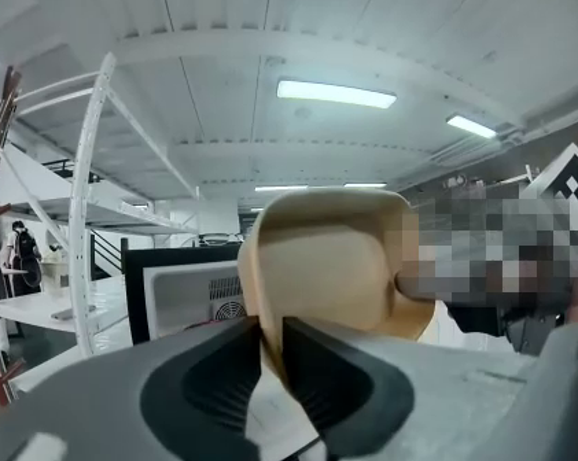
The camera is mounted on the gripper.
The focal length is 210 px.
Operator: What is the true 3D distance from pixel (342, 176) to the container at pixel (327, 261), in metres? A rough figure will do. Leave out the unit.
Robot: 5.1
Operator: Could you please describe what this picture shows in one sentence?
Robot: A gripper with dark fingers is at a tan, open container in a large indoor space with white metal shelving and bright ceiling lights.
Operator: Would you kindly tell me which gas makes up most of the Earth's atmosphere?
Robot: Nitrogen
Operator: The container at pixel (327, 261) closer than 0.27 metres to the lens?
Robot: yes
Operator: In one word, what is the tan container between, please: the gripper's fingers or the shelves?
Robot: Fingers
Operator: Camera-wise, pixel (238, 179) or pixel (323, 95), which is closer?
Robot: pixel (323, 95)
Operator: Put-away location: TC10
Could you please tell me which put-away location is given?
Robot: TC10
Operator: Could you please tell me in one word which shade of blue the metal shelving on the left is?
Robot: White
